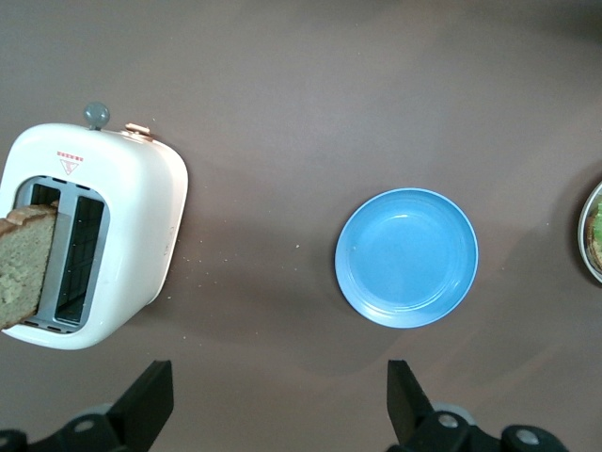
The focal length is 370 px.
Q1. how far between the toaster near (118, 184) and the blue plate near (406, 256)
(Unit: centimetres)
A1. 38.0 centimetres

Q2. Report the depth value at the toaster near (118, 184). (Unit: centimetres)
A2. 34.0 centimetres

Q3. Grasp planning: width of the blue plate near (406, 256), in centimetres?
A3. 20.0 centimetres

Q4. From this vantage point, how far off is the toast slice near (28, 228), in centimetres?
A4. 31.5 centimetres

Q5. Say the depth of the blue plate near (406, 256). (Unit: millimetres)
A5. 524 millimetres

